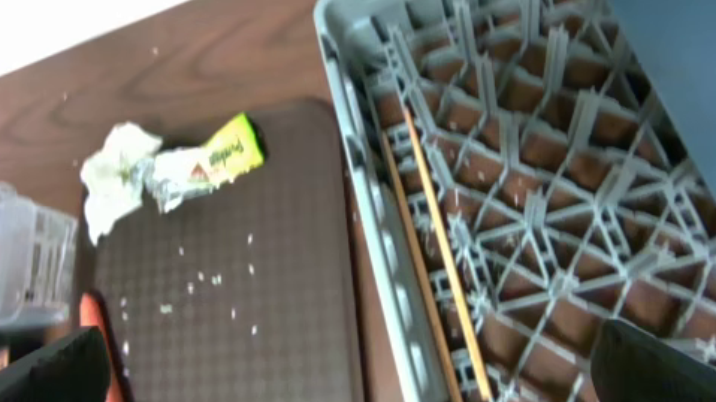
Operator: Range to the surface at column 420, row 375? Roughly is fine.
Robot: around 31cm
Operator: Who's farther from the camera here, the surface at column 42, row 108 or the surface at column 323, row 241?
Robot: the surface at column 42, row 108
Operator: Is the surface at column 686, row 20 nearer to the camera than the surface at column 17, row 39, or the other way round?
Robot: the surface at column 686, row 20
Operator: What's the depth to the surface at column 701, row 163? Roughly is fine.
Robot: around 21cm
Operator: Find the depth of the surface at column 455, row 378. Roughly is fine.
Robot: around 36cm
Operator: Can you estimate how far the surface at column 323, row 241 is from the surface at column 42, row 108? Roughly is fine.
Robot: around 44cm
